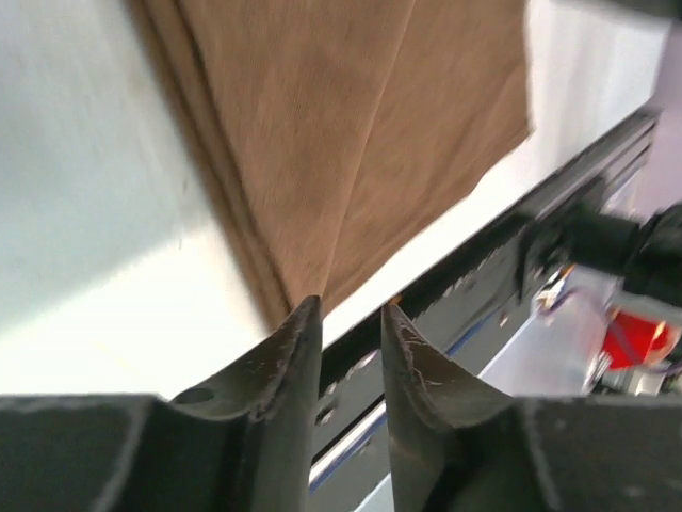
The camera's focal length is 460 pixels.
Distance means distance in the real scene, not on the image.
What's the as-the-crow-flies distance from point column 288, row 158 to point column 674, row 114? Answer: 67.0 cm
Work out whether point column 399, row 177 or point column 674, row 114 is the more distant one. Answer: Point column 674, row 114
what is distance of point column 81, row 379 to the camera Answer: 15.6 cm
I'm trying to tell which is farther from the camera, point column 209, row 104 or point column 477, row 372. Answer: Point column 477, row 372
